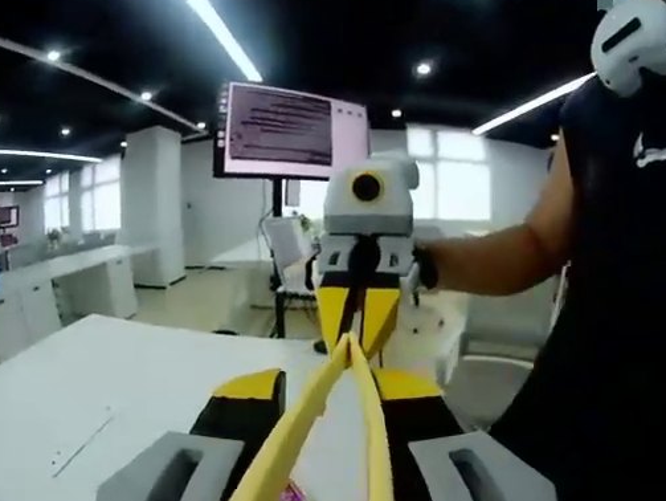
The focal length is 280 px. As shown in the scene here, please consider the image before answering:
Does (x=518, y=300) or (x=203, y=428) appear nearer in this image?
(x=203, y=428)

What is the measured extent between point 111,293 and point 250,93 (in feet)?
8.980

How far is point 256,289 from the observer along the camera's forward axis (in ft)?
9.256

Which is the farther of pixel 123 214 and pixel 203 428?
pixel 123 214

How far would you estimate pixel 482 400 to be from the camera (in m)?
1.013

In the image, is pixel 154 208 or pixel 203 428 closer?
pixel 203 428

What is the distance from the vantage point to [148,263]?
144.39 inches

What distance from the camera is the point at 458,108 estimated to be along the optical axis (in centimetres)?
385.6

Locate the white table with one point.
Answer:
(76, 402)

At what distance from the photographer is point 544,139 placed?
13.797ft

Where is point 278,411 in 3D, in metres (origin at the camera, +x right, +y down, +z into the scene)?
(-0.016, 0.049, 0.074)

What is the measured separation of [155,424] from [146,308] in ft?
10.383

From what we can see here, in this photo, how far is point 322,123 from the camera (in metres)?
0.954

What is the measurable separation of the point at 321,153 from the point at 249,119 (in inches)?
11.14

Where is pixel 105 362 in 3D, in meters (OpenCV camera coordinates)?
(-0.690, 0.343, 0.590)

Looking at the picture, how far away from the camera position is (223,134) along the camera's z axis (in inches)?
30.31

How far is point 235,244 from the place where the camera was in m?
4.670

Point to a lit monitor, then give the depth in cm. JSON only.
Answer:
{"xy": [290, 134], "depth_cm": 89.1}

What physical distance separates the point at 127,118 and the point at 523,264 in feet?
16.747
